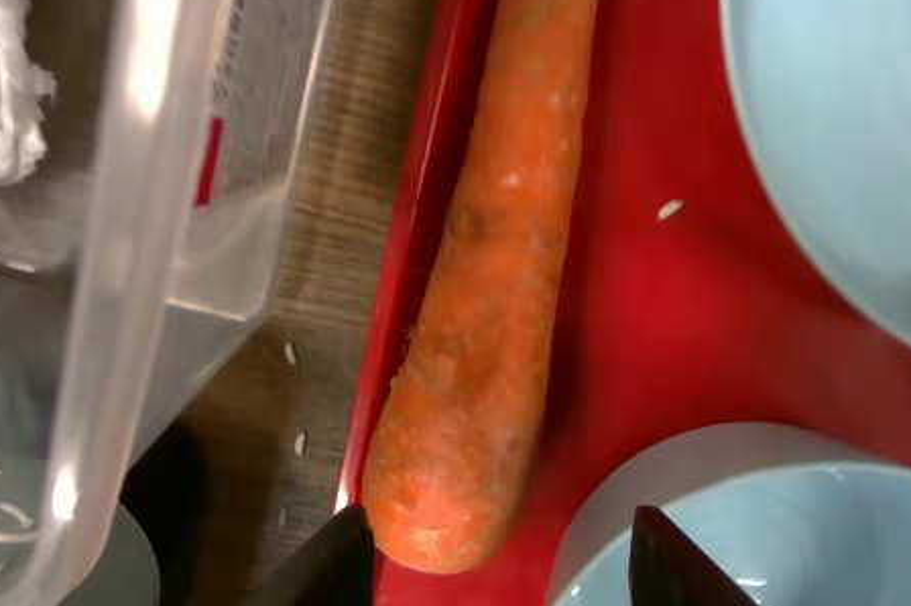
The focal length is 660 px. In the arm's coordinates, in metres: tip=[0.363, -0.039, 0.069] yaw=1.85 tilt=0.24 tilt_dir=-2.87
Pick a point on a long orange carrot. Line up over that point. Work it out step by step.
Long orange carrot: at (454, 444)
Where the gripper would land: (502, 428)
Offset right in the image ≈ -0.009 m
Offset up in the image ≈ -0.004 m
Image right, in the arm's axes = (cos(yaw), sin(yaw)) = (cos(1.85), sin(1.85)) = (-0.276, 0.961)
Image up, in the arm's axes = (-sin(yaw), cos(yaw)) = (-0.961, -0.276)
Move = offset right * image right + offset up * image up = -0.009 * (-0.276, 0.961) + (-0.004) * (-0.961, -0.276) = (0.006, -0.008) m
New position = tip + move = (0.363, -0.039) + (0.006, -0.008) = (0.369, -0.047) m
Distance to move = sqrt(0.006^2 + (-0.008)^2) = 0.010 m
Lined up before the move (within 0.02 m)? 0.010 < 0.02, so yes
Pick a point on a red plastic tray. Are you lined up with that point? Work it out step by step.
Red plastic tray: at (706, 334)
Where the gripper would land: (502, 428)
Offset right in the image ≈ 0.052 m
Offset up in the image ≈ 0.011 m
Image right, in the arm's axes = (cos(yaw), sin(yaw)) = (cos(1.85), sin(1.85)) = (-0.276, 0.961)
Image up, in the arm's axes = (-sin(yaw), cos(yaw)) = (-0.961, -0.276)
Move = offset right * image right + offset up * image up = 0.052 * (-0.276, 0.961) + 0.011 * (-0.961, -0.276) = (-0.025, 0.047) m
New position = tip + move = (0.363, -0.039) + (-0.025, 0.047) = (0.338, 0.008) m
Distance to move = sqrt((-0.025)^2 + 0.047^2) = 0.053 m
Lined up (within 0.02 m)? 0.053 >= 0.02, so no
